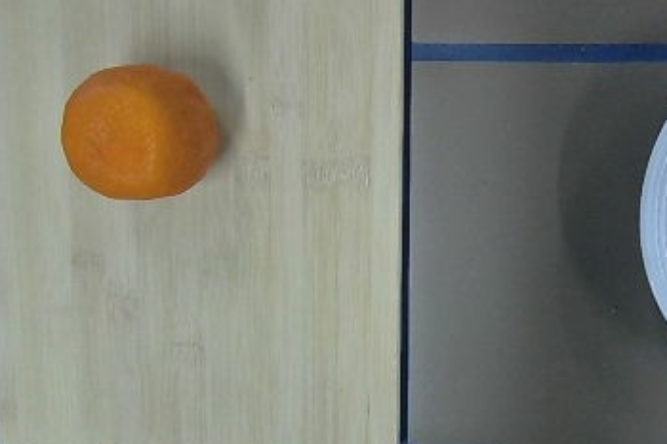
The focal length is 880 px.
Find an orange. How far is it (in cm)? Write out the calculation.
Pixel: (138, 128)
Endpoints: (61, 132), (218, 132)
Size in pixels = 218 - 61 = 157 px
Physical size: about 7.6 cm
Depth = focal length * physical size / size in pixels = 880 * 7.6 / 157 = 42.6 cm
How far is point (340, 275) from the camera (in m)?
0.51
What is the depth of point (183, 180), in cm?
45.1
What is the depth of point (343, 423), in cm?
52.5
